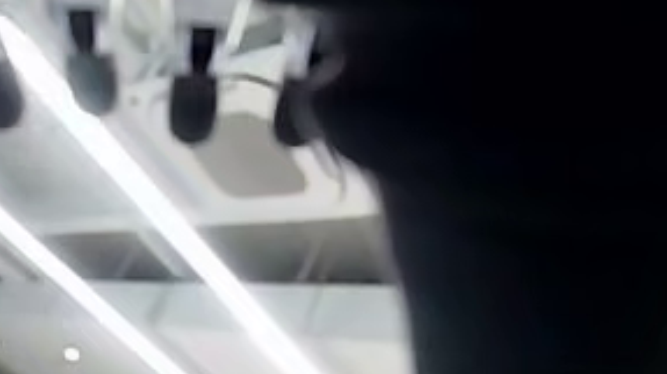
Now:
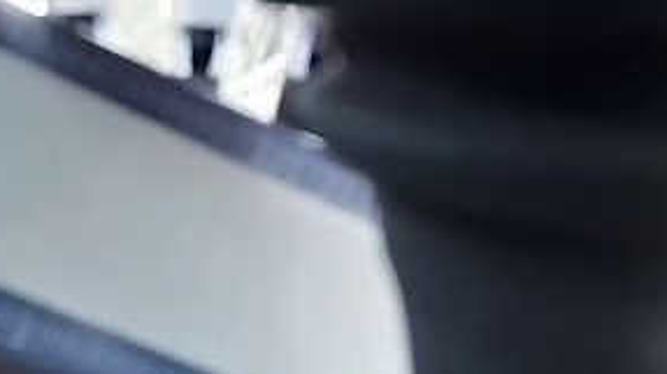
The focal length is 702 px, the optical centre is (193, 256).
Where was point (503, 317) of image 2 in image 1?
on the gripper
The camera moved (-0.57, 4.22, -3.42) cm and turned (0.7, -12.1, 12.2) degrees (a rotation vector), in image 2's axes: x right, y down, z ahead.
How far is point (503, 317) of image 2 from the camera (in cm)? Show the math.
Match in image 1: it moves with the camera, so can't triangulate
Estimated depth ≈ 5.2 cm
